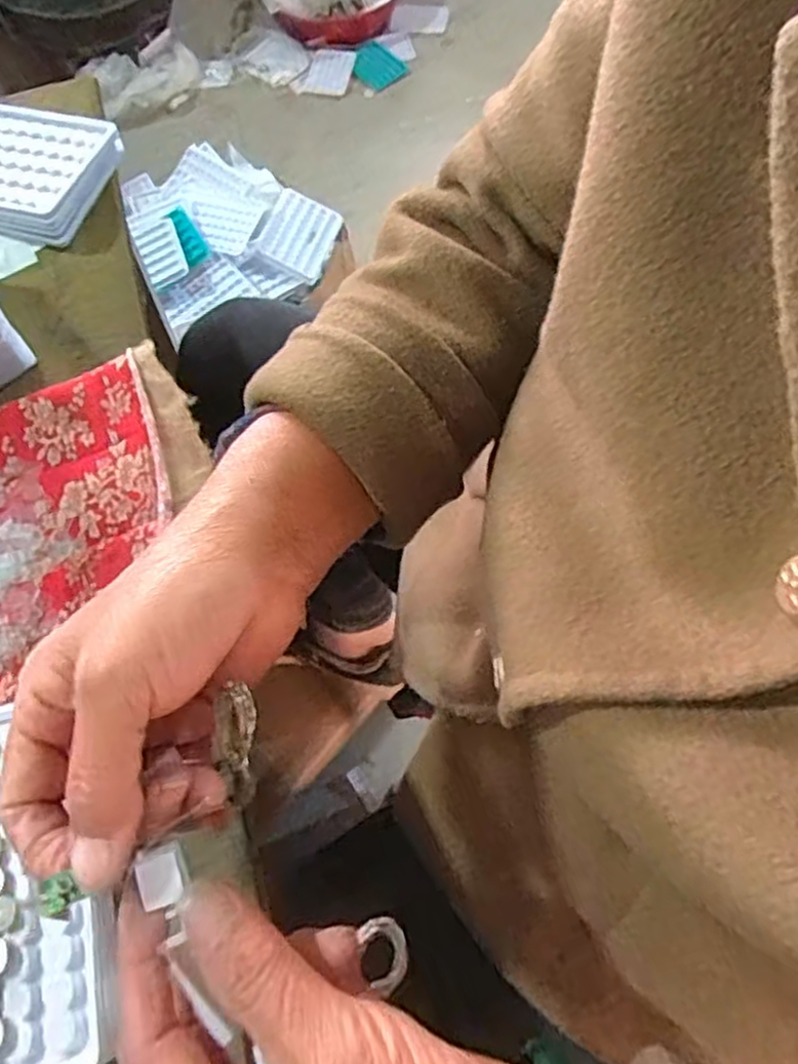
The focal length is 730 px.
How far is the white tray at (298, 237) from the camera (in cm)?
98.8
